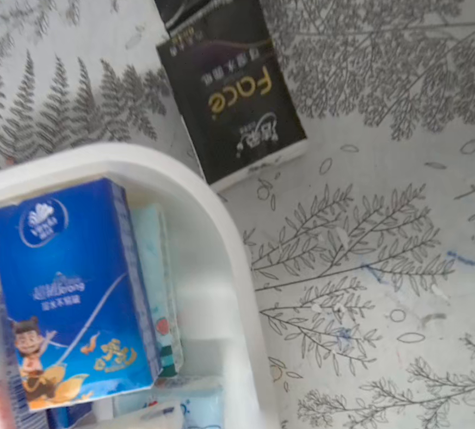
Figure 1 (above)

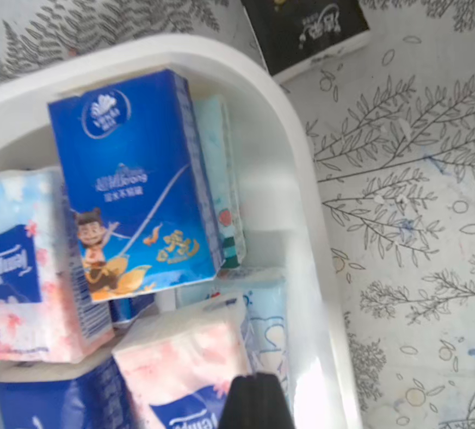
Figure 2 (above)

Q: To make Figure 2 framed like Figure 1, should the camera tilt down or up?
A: Up.
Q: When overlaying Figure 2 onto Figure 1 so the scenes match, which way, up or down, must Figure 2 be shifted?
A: Down.
